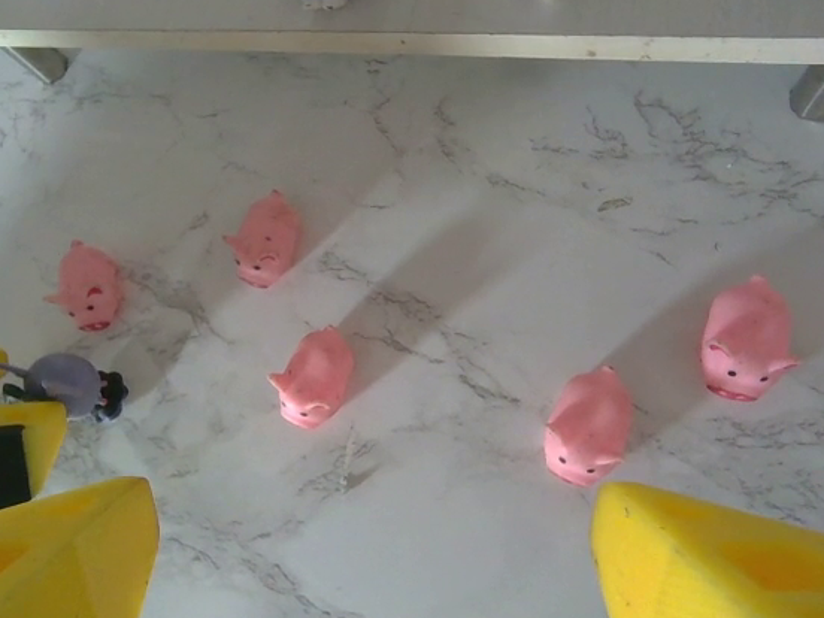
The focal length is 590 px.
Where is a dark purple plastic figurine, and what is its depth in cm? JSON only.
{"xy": [66, 379], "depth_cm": 27.6}
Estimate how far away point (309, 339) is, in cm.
27.7
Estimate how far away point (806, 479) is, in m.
0.232
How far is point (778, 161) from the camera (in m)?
0.270
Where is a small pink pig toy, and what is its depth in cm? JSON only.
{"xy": [747, 338], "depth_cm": 22.9}
